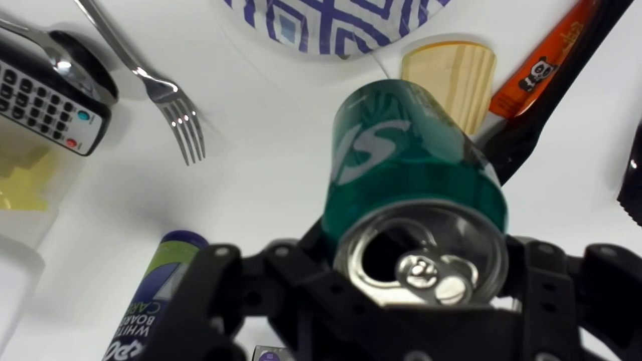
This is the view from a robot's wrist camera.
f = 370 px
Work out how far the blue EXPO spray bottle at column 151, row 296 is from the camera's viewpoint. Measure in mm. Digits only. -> 309
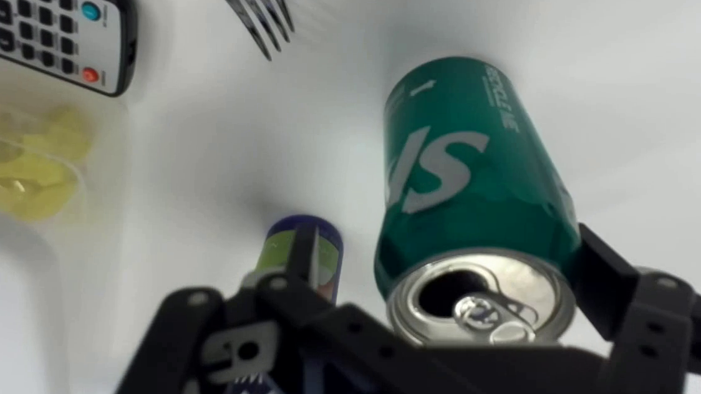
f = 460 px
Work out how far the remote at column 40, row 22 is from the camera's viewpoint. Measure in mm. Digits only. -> 194
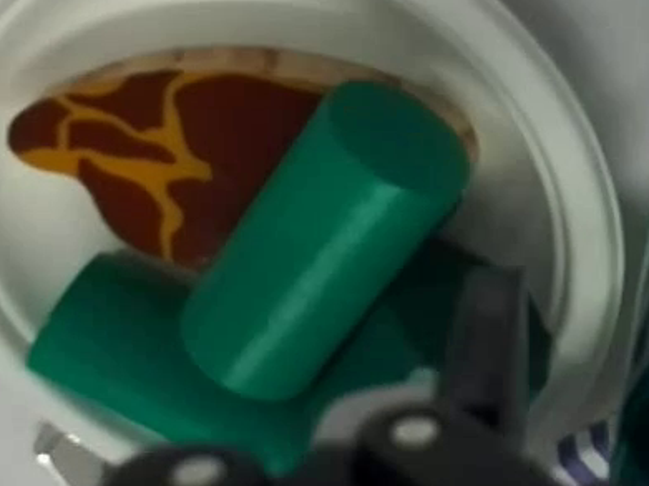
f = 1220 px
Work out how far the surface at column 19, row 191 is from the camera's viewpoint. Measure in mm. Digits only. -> 281
